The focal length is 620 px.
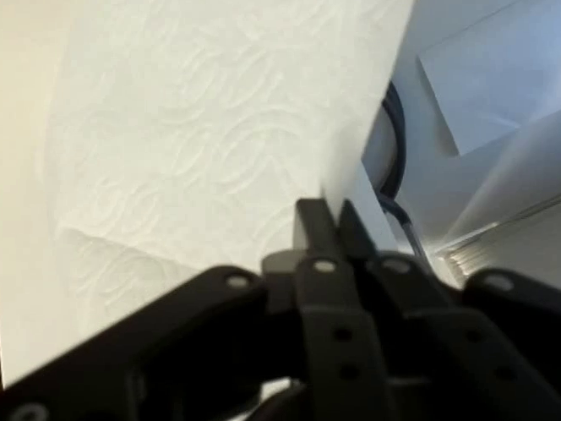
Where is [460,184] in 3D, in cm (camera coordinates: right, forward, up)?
(11.9, 43.4, 1.8)

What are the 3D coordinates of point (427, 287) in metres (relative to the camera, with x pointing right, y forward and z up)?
(0.028, 0.125, -0.015)

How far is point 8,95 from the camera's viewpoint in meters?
0.354

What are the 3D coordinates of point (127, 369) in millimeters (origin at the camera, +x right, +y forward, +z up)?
(-24, 94, -24)

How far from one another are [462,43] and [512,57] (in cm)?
3.3

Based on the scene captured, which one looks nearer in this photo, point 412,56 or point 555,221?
point 412,56

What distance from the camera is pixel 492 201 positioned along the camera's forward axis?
446 millimetres

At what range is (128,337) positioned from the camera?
0.102 metres

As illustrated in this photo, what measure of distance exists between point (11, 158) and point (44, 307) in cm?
12.9

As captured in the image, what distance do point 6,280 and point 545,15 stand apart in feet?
1.282

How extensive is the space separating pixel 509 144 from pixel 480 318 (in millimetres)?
339

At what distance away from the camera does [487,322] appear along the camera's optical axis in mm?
106

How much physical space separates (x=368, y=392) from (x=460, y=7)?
32.1 cm

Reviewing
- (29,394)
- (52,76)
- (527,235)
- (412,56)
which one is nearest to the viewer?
(29,394)

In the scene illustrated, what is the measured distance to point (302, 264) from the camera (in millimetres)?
131

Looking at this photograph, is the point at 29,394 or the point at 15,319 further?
the point at 15,319

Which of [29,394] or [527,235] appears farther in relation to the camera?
[527,235]

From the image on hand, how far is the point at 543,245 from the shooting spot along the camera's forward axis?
43.0cm

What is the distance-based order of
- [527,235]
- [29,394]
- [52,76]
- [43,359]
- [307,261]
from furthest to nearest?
[43,359] → [527,235] → [52,76] → [307,261] → [29,394]

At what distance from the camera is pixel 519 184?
0.440 m

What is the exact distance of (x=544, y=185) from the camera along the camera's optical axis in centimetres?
44.3

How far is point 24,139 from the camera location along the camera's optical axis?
371mm
